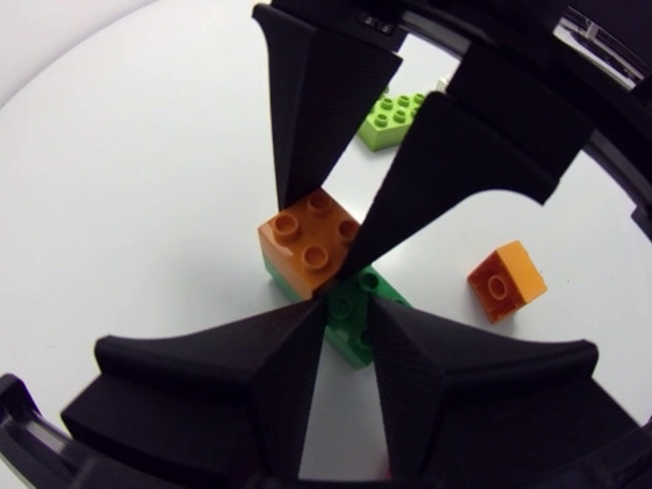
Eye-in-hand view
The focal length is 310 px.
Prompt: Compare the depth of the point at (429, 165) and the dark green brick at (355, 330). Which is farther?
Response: The dark green brick at (355, 330).

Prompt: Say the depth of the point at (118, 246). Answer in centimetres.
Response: 14.8 centimetres.

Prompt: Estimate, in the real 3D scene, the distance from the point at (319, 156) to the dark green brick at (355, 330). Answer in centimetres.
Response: 8.0 centimetres.

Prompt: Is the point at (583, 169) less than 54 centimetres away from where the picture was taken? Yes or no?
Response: Yes.

